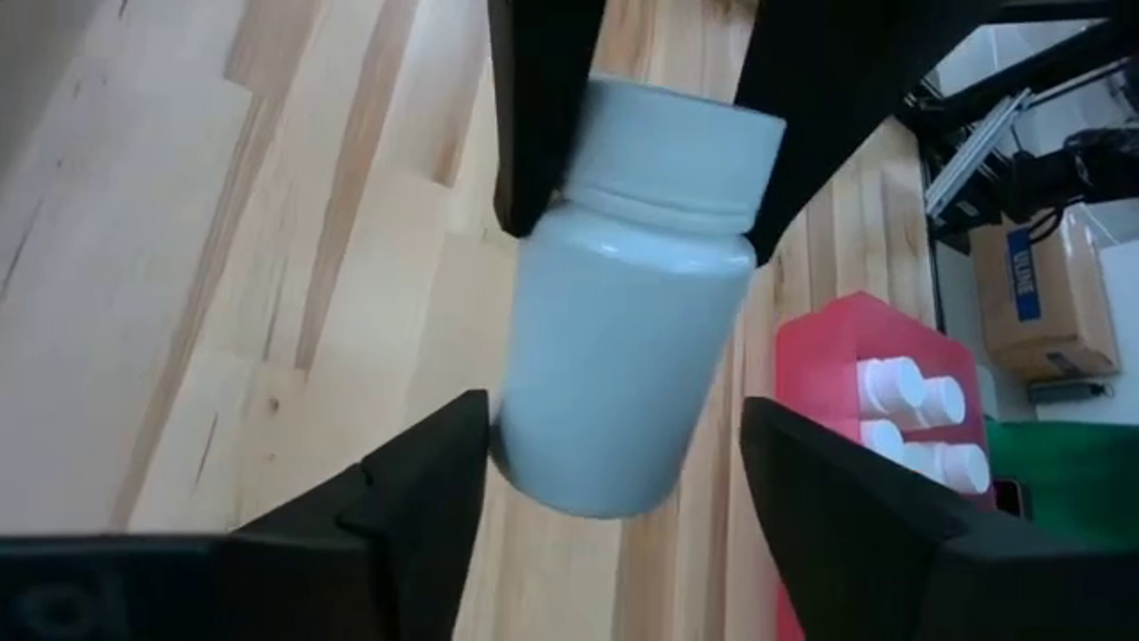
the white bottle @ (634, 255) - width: 3.6 cm.
